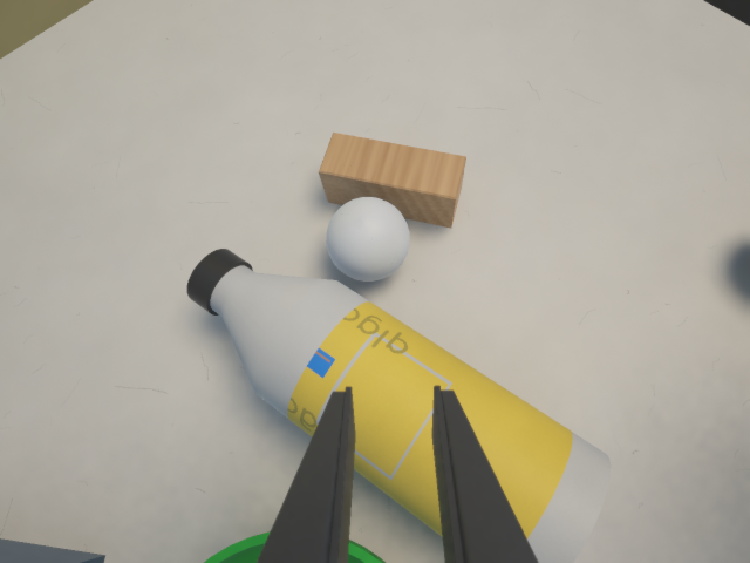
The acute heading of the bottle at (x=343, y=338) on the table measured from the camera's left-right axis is 35 degrees.
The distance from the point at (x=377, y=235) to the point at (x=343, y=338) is 6.0 cm.
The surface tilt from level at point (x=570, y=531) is 7 degrees.
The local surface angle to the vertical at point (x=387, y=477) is 35 degrees.
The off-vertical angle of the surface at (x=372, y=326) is 54 degrees.
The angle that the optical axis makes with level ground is 69 degrees.
